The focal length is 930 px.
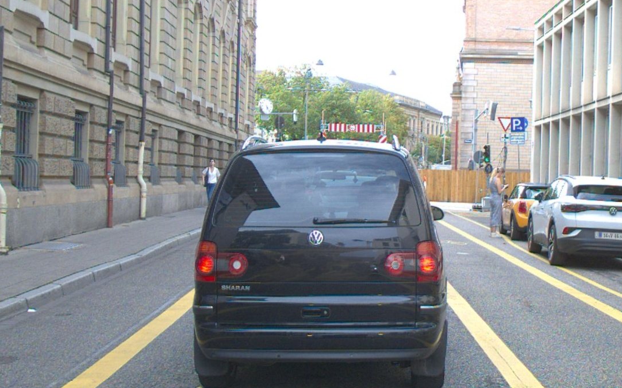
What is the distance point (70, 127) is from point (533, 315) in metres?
11.9

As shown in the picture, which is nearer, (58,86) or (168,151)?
(58,86)

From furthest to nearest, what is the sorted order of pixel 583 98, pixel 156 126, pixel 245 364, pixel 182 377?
pixel 583 98 > pixel 156 126 > pixel 182 377 > pixel 245 364

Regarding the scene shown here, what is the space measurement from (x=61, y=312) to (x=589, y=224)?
949cm

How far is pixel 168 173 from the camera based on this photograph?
30.0 meters

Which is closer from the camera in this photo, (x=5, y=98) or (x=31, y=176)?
(x=5, y=98)

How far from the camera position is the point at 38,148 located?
17.7 metres

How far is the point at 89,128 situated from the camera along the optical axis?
21233 mm

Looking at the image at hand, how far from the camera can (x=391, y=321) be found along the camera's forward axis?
581 cm

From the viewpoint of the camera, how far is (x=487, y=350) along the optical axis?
8113 millimetres

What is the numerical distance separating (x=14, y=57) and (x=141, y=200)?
33.9 ft

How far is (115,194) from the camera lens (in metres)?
22.6

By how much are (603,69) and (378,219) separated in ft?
94.4

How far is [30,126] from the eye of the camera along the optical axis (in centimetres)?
1759

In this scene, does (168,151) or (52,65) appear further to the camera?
(168,151)

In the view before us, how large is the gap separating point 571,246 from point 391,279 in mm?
11215

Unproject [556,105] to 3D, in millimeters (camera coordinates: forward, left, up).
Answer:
(40291, -10810, 3703)

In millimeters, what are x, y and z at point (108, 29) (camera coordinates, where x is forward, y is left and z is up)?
(22329, 4786, 3731)

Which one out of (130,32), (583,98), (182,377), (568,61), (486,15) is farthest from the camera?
(486,15)

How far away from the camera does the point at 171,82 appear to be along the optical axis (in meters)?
30.3

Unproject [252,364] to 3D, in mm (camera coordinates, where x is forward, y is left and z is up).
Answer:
(6002, 371, -1039)

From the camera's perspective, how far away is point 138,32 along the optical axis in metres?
25.6

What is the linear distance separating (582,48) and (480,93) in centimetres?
2749
